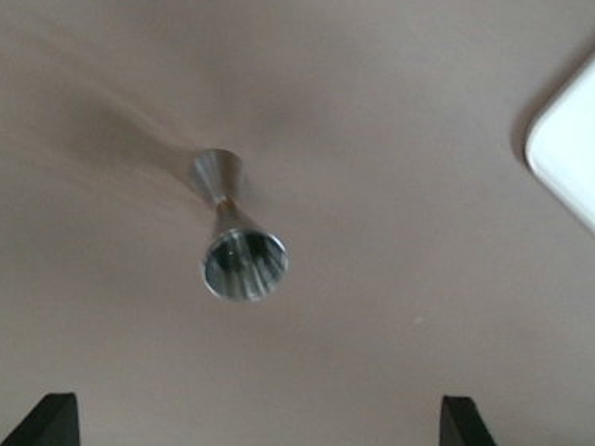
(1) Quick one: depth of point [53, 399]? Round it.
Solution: About 0.15 metres.
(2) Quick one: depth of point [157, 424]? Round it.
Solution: About 0.55 metres.
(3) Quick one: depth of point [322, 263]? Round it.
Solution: About 0.50 metres.
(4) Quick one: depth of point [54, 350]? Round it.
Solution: About 0.48 metres.
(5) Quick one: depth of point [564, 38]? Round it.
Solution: About 0.45 metres.
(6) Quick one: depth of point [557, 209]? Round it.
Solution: About 0.53 metres.
